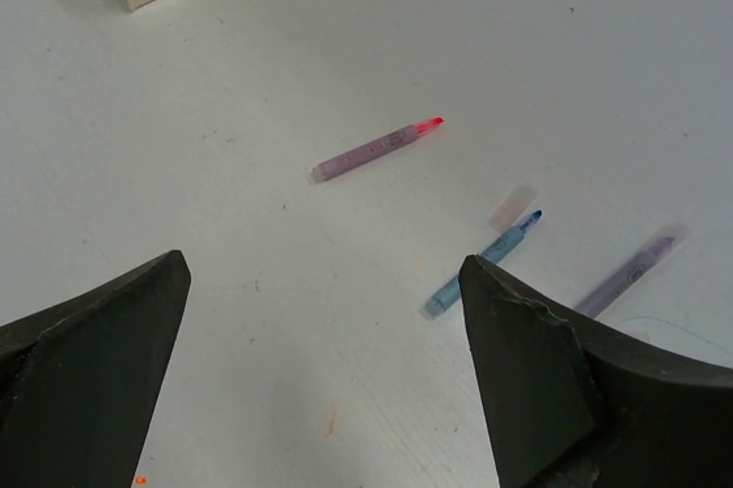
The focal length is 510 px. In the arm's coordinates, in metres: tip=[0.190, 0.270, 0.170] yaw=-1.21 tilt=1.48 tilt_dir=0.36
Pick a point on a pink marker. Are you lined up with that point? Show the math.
Pink marker: pixel (401, 138)
Where the gripper would land, going straight down: (317, 397)
Offset right in the image ≈ 0.052 m
Offset up in the image ≈ 0.174 m
Image right, in the arm's axes = (cos(yaw), sin(yaw)) = (cos(-1.21), sin(-1.21)) = (0.353, -0.936)
Image up, in the arm's axes = (-sin(yaw), cos(yaw)) = (0.936, 0.353)
Move = offset right · image right + offset up · image up = 0.052 · (0.353, -0.936) + 0.174 · (0.936, 0.353) = (0.181, 0.013) m
Target = tip + move = (0.190, 0.270) + (0.181, 0.013) = (0.371, 0.283) m
Distance to move = √(0.181² + 0.013²) = 0.181 m
Lined up (within 0.02 m)? 0.181 ≥ 0.02, so no
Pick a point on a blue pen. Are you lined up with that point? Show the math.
Blue pen: pixel (511, 238)
Where the gripper would land, going straight down: (317, 397)
Offset right in the image ≈ 0.119 m
Offset up in the image ≈ 0.097 m
Image right, in the arm's axes = (cos(yaw), sin(yaw)) = (cos(-1.21), sin(-1.21)) = (0.353, -0.936)
Image up, in the arm's axes = (-sin(yaw), cos(yaw)) = (0.936, 0.353)
Move = offset right · image right + offset up · image up = 0.119 · (0.353, -0.936) + 0.097 · (0.936, 0.353) = (0.133, -0.077) m
Target = tip + move = (0.190, 0.270) + (0.133, -0.077) = (0.323, 0.193) m
Distance to move = √(0.133² + (-0.077)²) = 0.154 m
Lined up (within 0.02 m)? 0.154 ≥ 0.02, so no
